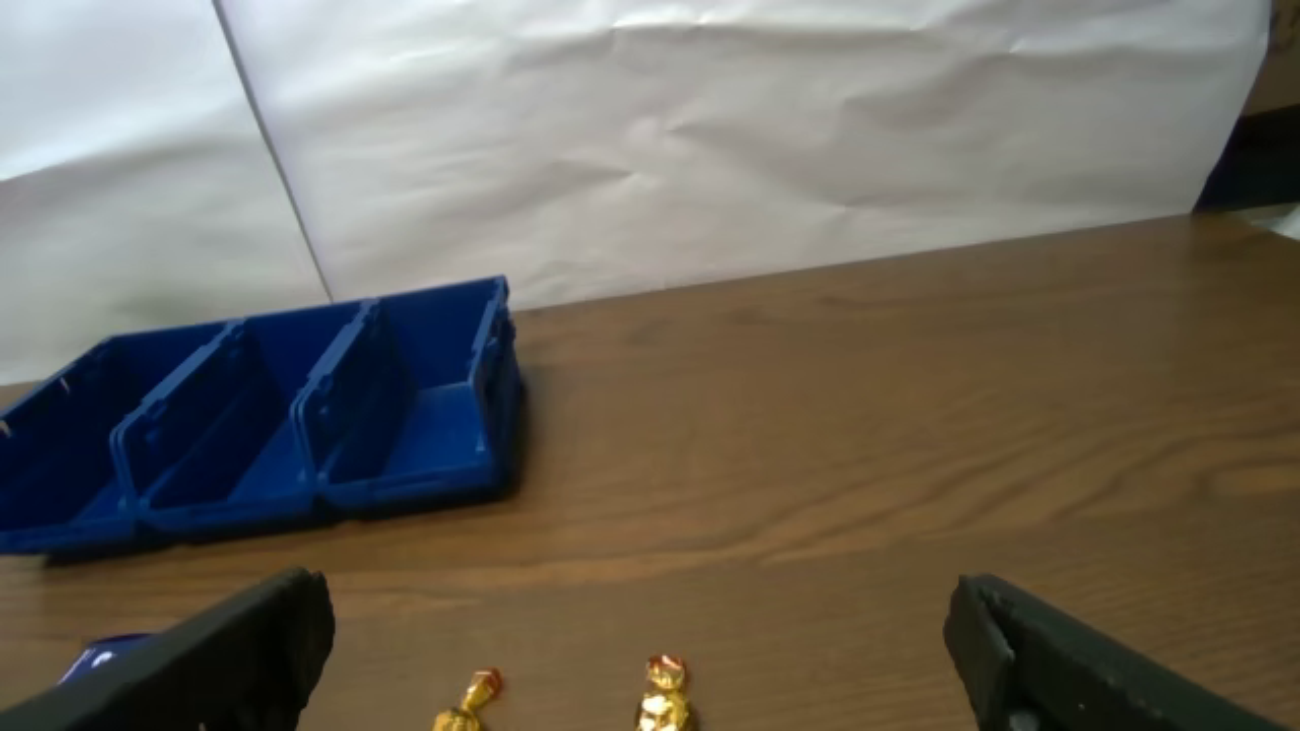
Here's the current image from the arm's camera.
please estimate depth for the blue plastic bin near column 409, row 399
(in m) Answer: 0.484 m
